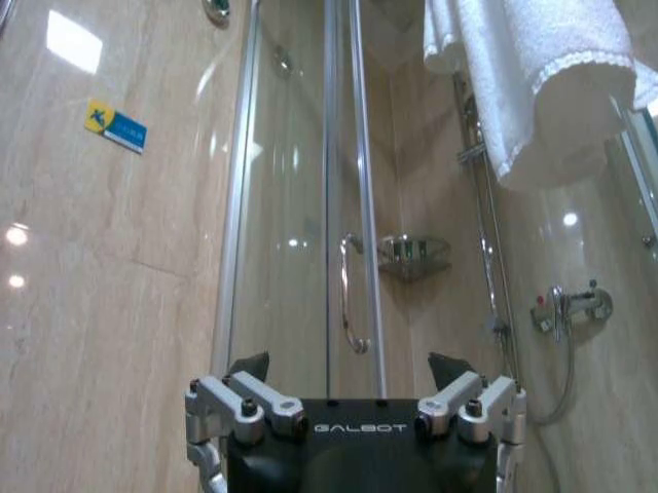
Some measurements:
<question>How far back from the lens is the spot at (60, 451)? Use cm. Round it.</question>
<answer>57 cm</answer>
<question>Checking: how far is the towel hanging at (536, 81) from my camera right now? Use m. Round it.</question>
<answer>0.38 m</answer>
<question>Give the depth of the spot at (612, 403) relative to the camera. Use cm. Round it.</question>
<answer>87 cm</answer>
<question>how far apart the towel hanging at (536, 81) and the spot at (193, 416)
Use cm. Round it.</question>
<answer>42 cm</answer>
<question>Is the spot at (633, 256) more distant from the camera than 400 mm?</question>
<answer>yes</answer>
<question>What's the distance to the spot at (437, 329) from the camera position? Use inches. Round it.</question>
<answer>52 in</answer>
